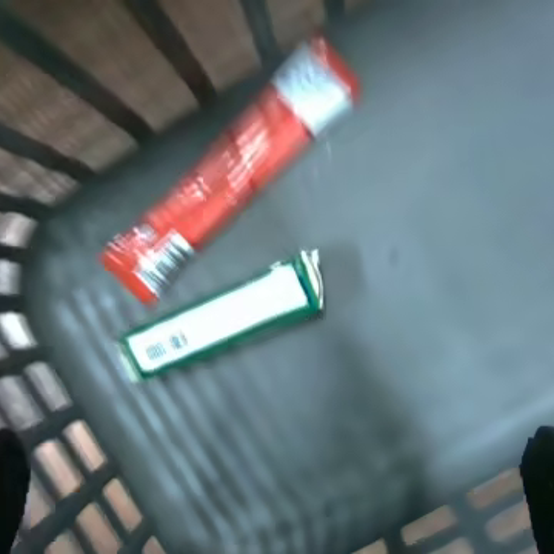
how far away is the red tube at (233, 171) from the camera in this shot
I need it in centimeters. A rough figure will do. Approximately 25 centimeters.
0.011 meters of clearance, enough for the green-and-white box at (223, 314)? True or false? False
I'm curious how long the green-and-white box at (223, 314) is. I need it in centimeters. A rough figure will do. Looks like 10 centimeters.
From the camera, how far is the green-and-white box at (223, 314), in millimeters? 227 millimeters.
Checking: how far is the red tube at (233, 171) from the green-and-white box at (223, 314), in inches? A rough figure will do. It's about 3 inches.
